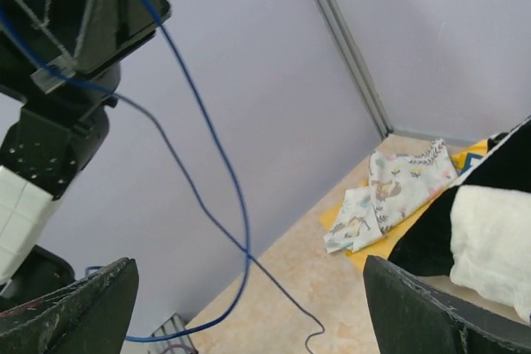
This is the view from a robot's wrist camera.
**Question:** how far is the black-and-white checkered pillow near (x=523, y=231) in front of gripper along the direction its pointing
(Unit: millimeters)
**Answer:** About 173 mm.

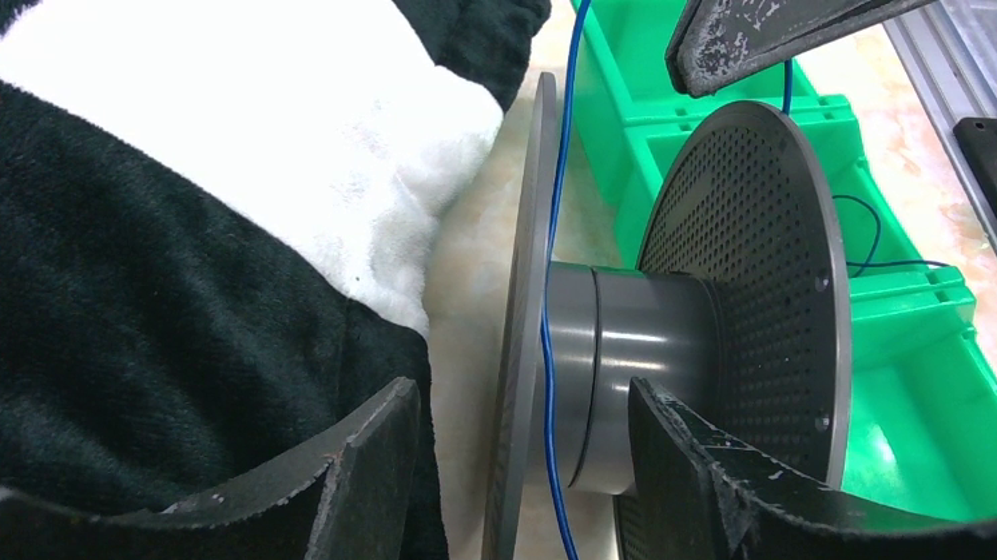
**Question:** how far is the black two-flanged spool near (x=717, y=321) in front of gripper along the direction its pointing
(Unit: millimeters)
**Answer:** About 35 mm.

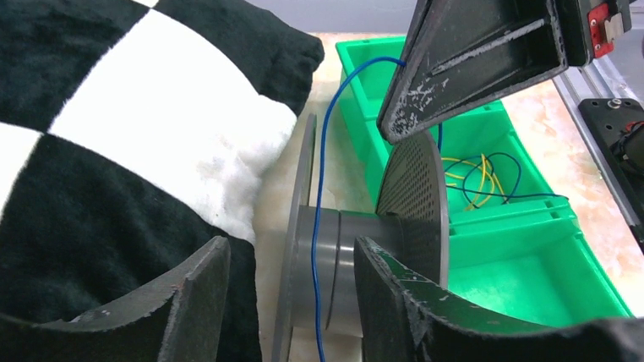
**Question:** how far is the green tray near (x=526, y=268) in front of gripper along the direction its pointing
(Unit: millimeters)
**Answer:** About 94 mm.

